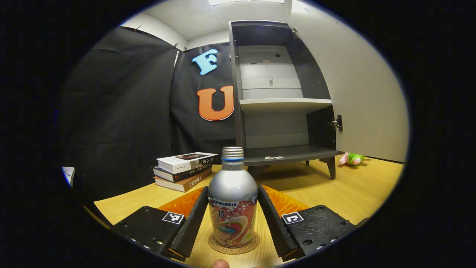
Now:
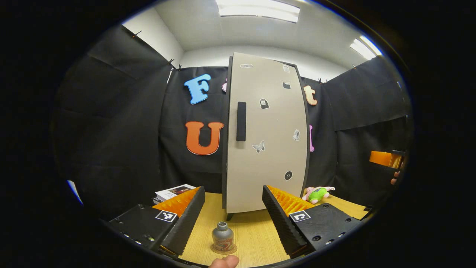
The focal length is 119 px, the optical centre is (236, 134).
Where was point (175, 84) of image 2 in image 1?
[183, 63]
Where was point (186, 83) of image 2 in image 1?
[193, 59]
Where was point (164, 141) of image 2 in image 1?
[175, 113]
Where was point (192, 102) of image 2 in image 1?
[201, 74]
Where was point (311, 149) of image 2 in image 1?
hidden
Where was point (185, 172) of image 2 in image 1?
[198, 142]
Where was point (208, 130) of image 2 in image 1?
[221, 94]
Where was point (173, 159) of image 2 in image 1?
[185, 130]
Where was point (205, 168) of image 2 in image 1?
[220, 134]
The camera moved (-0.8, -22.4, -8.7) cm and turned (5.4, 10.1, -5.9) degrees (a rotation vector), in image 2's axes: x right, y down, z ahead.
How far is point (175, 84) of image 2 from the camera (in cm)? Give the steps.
Match in image 1: (183, 63)
Lens distortion: too large to triangulate
Depth by eye ≈ 92.6 cm
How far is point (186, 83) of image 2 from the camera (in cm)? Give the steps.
Match in image 1: (193, 59)
Lens distortion: too large to triangulate
Depth by eye ≈ 94.8 cm
